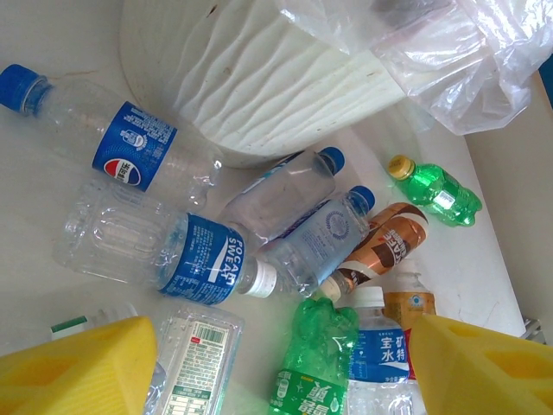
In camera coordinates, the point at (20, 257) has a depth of 9.0 inches.
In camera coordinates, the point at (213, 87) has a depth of 8.9 inches.
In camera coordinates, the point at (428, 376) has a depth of 3.3 inches.
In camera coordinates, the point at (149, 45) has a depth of 9.5 inches.
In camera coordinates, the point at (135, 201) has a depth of 9.1 inches.
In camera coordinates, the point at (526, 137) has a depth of 24.5 inches.
